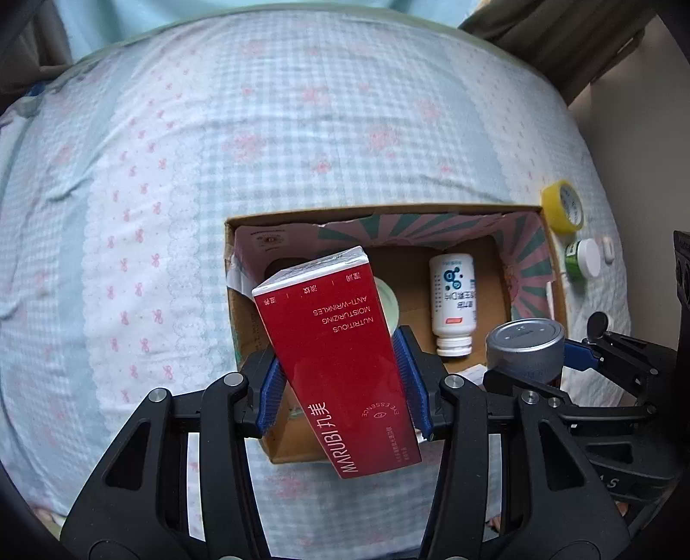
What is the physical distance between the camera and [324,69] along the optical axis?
318mm

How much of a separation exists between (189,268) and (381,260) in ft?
0.67

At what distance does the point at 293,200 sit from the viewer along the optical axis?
27.6 cm

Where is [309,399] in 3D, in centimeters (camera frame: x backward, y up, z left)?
(-9.2, -5.3, 1.4)

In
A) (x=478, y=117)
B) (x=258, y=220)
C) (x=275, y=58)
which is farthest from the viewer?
(x=478, y=117)

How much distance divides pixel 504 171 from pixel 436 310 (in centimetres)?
26.7

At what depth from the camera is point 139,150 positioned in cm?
24.6

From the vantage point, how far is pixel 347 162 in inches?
11.67

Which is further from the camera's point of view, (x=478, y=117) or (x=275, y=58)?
(x=478, y=117)

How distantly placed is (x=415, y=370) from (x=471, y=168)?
342mm

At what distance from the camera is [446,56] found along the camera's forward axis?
1.249ft

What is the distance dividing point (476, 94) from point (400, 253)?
14.41 inches

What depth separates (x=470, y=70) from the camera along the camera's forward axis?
387mm

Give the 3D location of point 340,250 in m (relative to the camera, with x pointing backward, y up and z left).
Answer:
(-0.261, 0.013, 0.006)

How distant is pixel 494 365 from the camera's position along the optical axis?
125 mm

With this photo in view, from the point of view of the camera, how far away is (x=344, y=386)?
9.1 centimetres

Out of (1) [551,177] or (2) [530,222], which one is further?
(1) [551,177]
